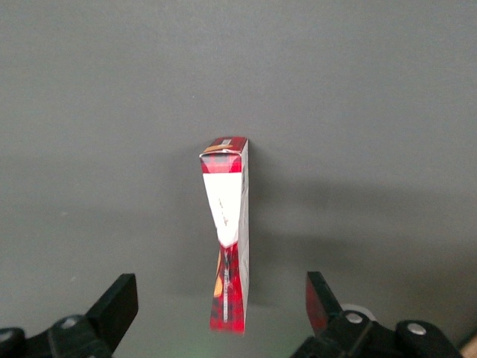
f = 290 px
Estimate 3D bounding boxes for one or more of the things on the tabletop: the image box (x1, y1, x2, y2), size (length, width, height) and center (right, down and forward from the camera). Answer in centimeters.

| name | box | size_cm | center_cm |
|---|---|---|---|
| red plaid box | [200, 136, 249, 333] | [20.6, 4.0, 12.7] | [-0.6, 5.7, 32.9] |

